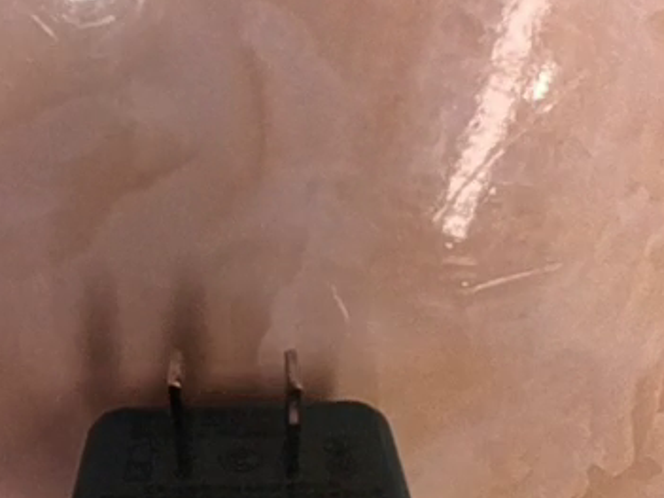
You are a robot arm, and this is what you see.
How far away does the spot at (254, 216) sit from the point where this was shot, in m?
0.087
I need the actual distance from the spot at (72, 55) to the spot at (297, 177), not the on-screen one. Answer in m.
0.032
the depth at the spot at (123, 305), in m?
0.089
